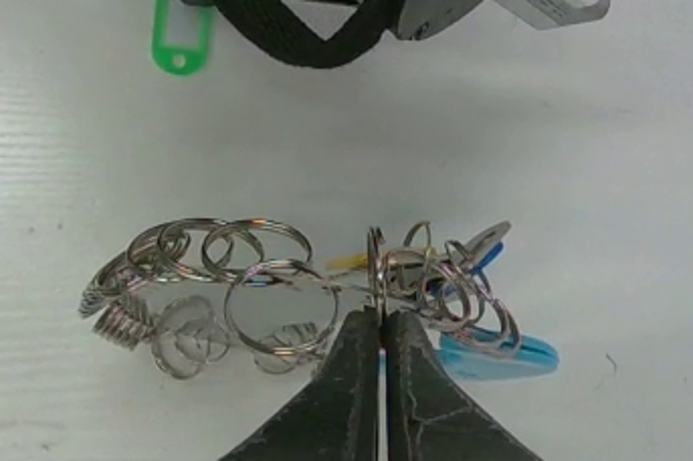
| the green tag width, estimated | 22 mm |
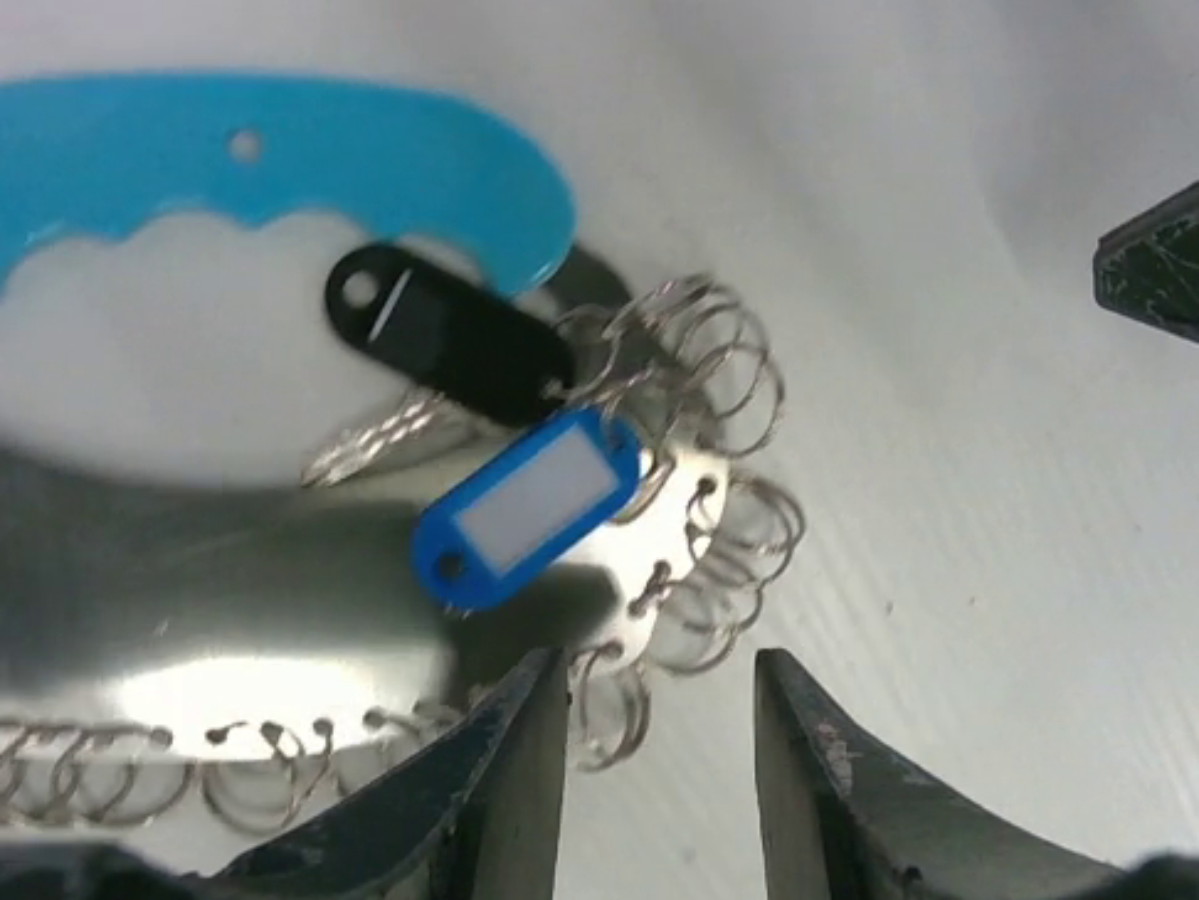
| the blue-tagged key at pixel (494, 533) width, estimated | 22 mm |
